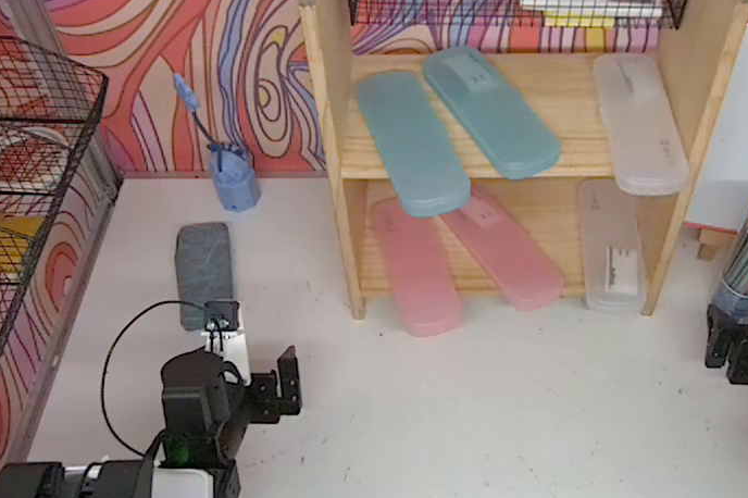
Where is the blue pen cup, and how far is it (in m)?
(238, 186), 1.144 m
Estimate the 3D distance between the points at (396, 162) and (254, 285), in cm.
35.1
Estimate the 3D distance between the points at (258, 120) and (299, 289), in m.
0.278
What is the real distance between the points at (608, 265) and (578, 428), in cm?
20.7
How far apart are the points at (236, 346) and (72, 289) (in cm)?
43.5
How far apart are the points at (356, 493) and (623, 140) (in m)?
0.502
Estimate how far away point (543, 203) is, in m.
1.099
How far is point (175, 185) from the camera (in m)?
1.238
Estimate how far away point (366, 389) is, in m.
1.015
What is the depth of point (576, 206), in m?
1.092
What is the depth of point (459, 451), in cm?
95.1
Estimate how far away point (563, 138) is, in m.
0.884
